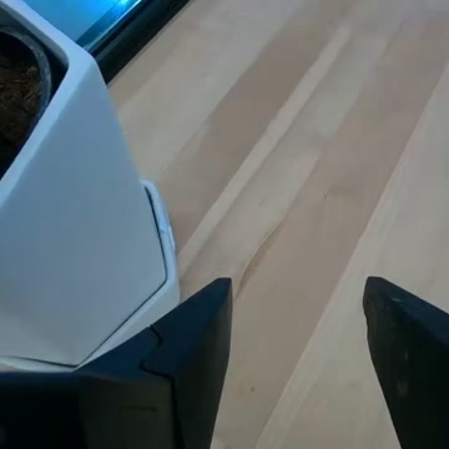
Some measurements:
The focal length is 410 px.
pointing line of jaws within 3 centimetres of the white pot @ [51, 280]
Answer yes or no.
no

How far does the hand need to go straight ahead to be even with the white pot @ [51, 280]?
~0.025 metres

